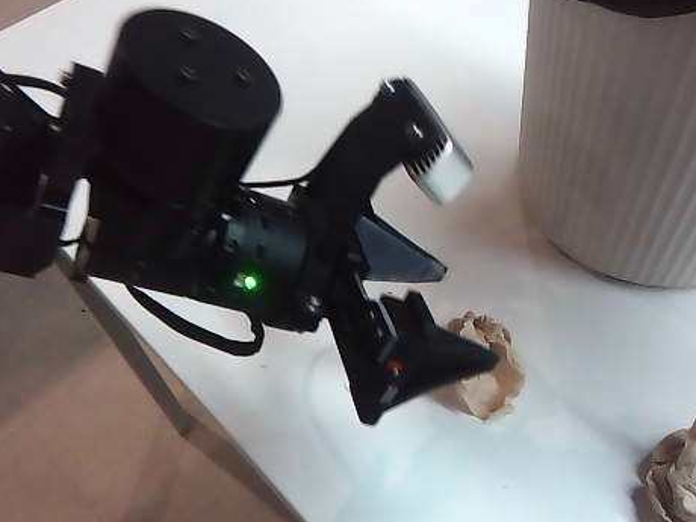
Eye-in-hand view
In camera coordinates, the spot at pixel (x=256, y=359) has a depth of four hundred fifty-six millimetres.
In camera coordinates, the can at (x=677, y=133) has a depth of three hundred forty-one millimetres.
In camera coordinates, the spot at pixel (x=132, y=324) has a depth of four hundred eighty-two millimetres.
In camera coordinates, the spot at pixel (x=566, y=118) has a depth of three hundred ninety millimetres.
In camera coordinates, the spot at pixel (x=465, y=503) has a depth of three hundred eighty-six millimetres.
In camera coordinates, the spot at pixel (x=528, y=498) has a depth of three hundred eighty-four millimetres.
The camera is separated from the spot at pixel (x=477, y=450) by four hundred four millimetres.
